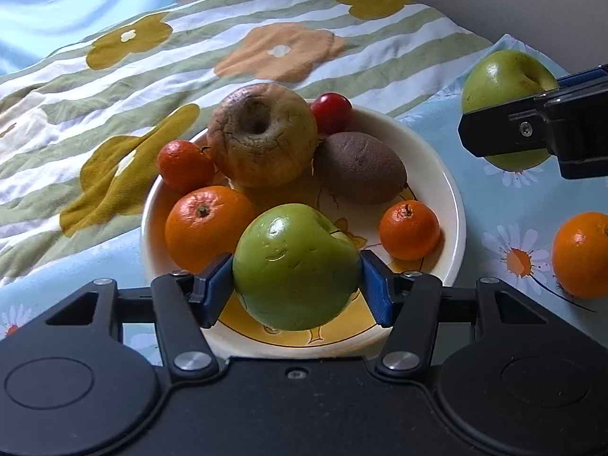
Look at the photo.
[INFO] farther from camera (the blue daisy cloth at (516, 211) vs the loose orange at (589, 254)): blue daisy cloth
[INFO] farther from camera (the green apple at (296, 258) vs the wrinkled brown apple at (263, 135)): wrinkled brown apple
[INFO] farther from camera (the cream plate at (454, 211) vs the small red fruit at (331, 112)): small red fruit
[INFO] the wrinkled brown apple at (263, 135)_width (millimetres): 69
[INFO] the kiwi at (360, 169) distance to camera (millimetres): 216
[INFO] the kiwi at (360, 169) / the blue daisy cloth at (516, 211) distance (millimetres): 129
